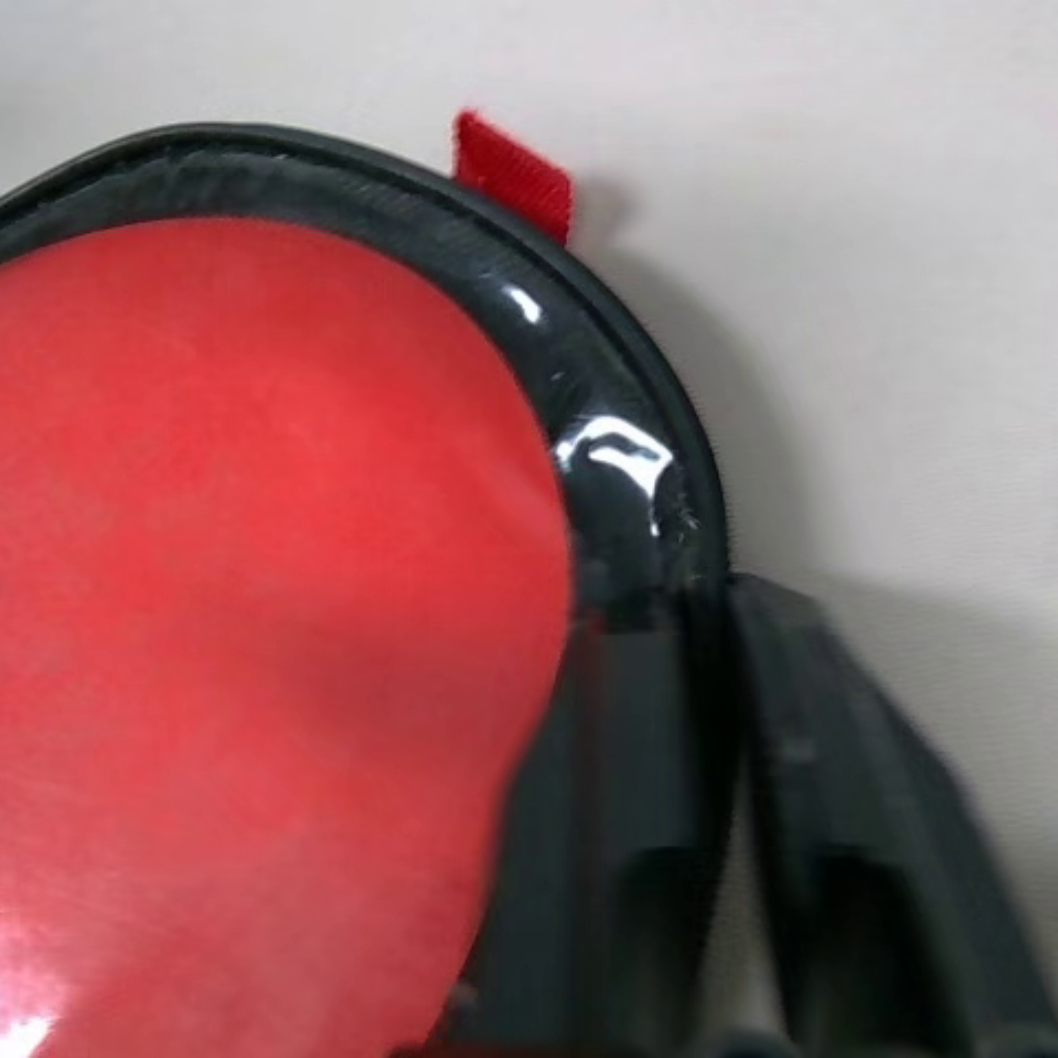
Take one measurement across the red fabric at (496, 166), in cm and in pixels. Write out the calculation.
Real span ≈ 2.2 cm
Opposite edges: (454, 139), (572, 215)
Span in pixels = √((572 - 454)² + (215 - 139)²) = 140 px
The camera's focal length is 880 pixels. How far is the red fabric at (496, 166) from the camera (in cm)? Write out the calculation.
Distance from the camera = focal length · real span / span in pixels = 880 · 2.2 / 140 = 13.8 cm
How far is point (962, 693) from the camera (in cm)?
10.6
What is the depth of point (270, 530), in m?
0.121
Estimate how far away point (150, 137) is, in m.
0.144
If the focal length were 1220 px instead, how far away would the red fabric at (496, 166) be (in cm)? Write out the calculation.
Distance from the camera = focal length · real span / span in pixels = 1220 · 2.2 / 140 = 19.2 cm
